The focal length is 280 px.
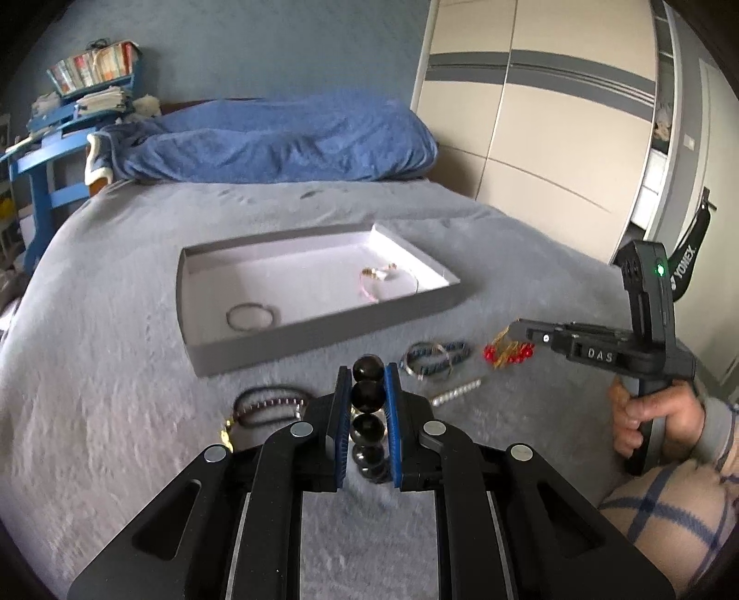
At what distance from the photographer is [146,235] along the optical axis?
1.278 feet

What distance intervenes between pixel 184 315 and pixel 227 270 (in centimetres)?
12.3

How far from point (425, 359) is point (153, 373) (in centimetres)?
24.5

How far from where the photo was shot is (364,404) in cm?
11.0

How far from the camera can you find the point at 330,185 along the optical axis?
85.2cm

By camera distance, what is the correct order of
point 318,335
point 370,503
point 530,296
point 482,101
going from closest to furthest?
point 370,503 < point 318,335 < point 530,296 < point 482,101

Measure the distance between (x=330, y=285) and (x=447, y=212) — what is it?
1.793 feet

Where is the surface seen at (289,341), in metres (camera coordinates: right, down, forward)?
(-0.064, 0.029, 0.223)

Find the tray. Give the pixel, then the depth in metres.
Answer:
(324,326), 0.234 metres

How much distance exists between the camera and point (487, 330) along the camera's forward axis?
12.15 inches

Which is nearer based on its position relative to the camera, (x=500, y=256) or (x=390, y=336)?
(x=390, y=336)

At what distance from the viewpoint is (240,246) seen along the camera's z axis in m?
0.339

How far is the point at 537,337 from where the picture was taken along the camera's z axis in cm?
21.5

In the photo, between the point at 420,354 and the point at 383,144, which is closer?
the point at 420,354

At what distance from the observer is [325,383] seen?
217 mm

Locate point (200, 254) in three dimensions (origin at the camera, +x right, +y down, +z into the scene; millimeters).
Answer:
(-213, -65, 310)

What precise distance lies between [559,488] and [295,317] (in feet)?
0.854

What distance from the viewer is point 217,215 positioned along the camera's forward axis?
19.33 inches
